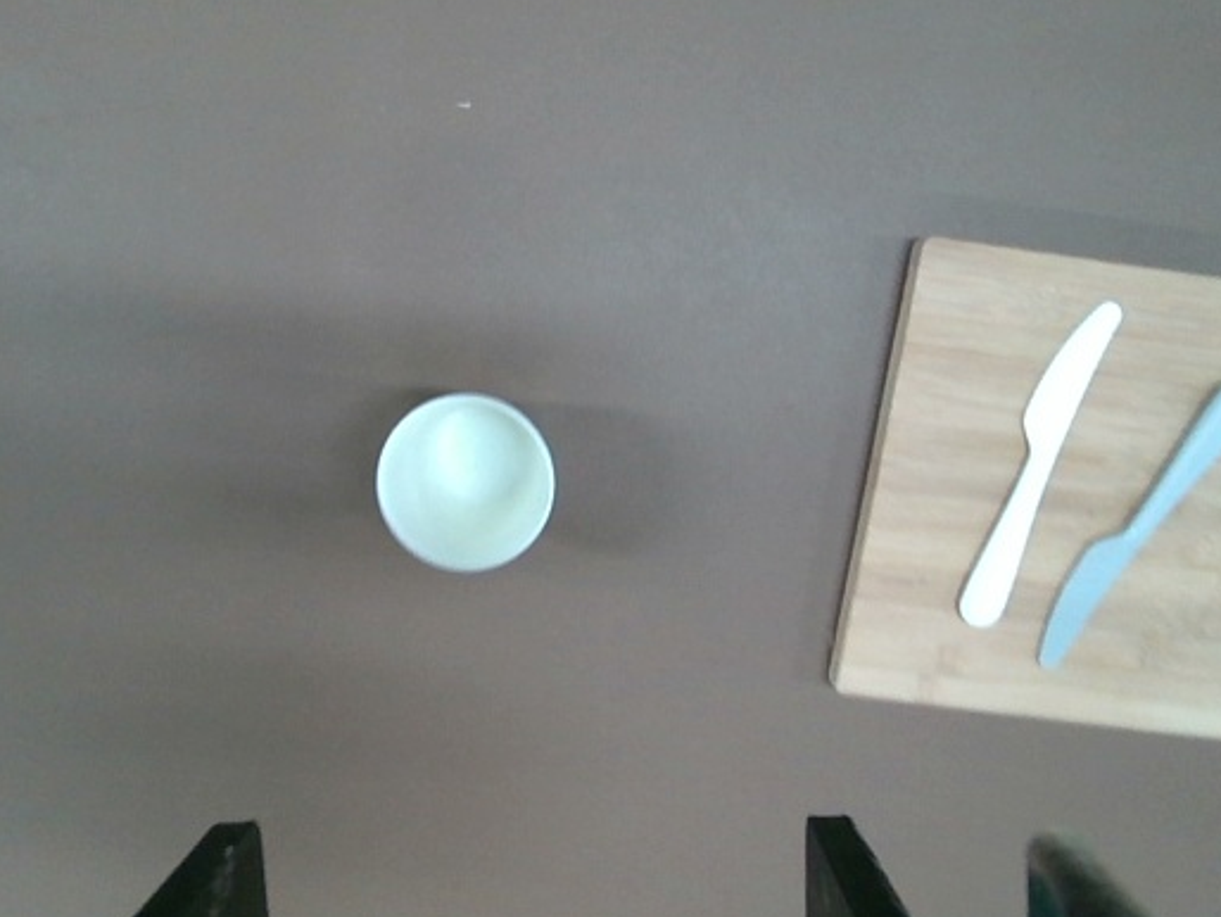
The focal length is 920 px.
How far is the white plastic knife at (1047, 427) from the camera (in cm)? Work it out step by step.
Physical size: about 17.0 cm
Edge pixels: (969, 624), (1096, 306)
Size in the image = sqrt((1096 - 969)^2 + (624 - 306)^2) = 342 px
Distance from the camera = focal length * physical size / size in the image = 920 * 17.0 / 342 = 45.7 cm
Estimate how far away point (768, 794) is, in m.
0.512
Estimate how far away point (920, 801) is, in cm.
51.3
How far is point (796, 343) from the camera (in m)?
0.464
